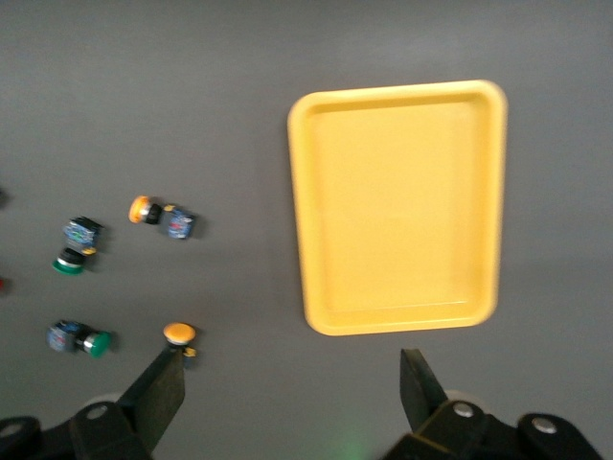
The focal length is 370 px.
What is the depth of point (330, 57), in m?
0.467
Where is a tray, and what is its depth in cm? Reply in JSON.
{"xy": [398, 165], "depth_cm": 49.9}
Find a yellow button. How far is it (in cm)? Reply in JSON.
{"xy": [177, 333], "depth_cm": 55.6}
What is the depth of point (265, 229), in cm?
53.1
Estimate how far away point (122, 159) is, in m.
0.509
